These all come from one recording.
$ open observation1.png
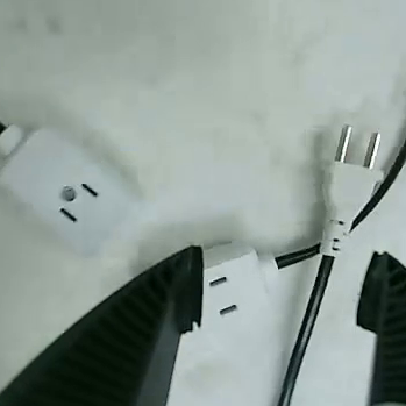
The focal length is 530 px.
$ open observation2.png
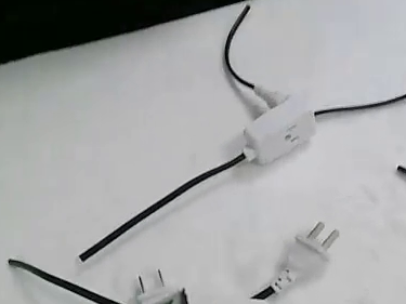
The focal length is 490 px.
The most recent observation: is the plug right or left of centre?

Right.

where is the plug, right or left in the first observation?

Left.

